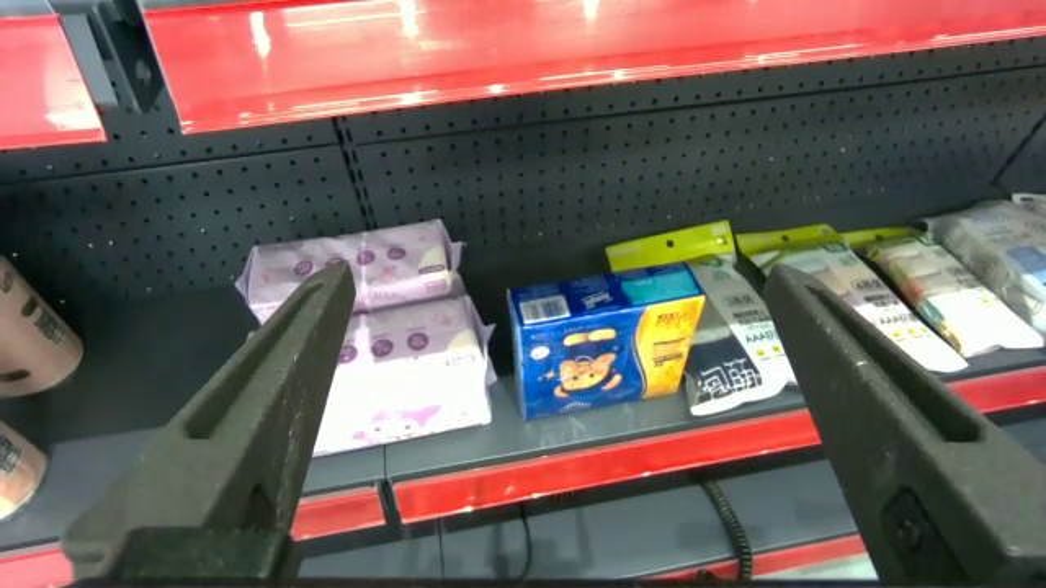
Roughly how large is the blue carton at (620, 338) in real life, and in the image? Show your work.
Physical size ≈ 16.5 cm
Endpoints: (516, 355), (698, 326)
Size in pixels = √((698 − 516)² + (355 − 326)²) = 184 px
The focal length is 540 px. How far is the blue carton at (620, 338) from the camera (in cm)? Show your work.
Depth = focal length × physical size ÷ size in pixels = 540 × 16.5 ÷ 184 = 48.4 cm
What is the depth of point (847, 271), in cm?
62.7
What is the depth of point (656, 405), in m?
0.541
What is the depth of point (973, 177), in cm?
78.3
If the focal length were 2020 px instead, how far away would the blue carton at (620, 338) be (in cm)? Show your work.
Depth = focal length × physical size ÷ size in pixels = 2020 × 16.5 ÷ 184 = 181.1 cm
